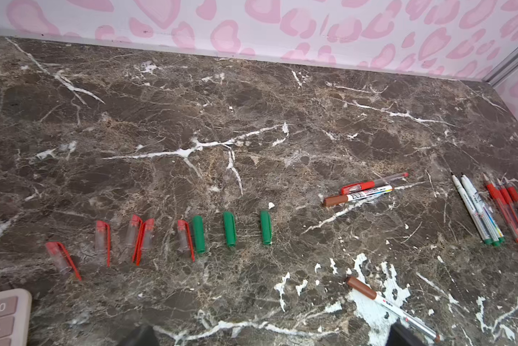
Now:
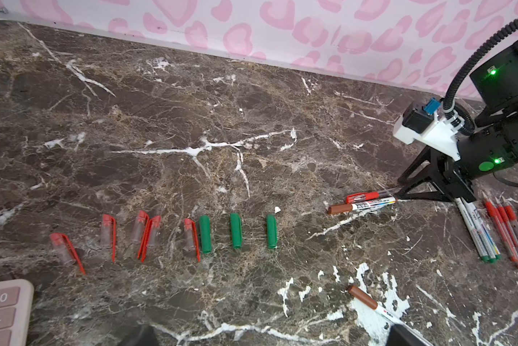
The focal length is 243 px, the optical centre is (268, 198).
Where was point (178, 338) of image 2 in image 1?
[176, 338]
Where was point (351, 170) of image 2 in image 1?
[345, 160]
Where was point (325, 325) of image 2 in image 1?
[323, 317]
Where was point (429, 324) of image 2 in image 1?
[430, 311]
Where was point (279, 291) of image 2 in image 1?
[276, 287]
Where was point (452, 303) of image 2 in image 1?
[454, 289]
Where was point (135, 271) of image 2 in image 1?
[130, 274]
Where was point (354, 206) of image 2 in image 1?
[349, 197]
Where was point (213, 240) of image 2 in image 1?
[208, 240]
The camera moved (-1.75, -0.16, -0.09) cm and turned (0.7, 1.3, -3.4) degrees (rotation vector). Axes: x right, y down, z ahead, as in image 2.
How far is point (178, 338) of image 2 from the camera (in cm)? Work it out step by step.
Match in image 1: (176, 338)
Lens distortion: small, but non-square pixels can throw off triangulation
Depth ≈ 25.3 cm
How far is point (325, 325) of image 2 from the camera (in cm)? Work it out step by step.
Match in image 1: (323, 317)
Lens distortion: small, but non-square pixels can throw off triangulation
Depth ≈ 30.4 cm
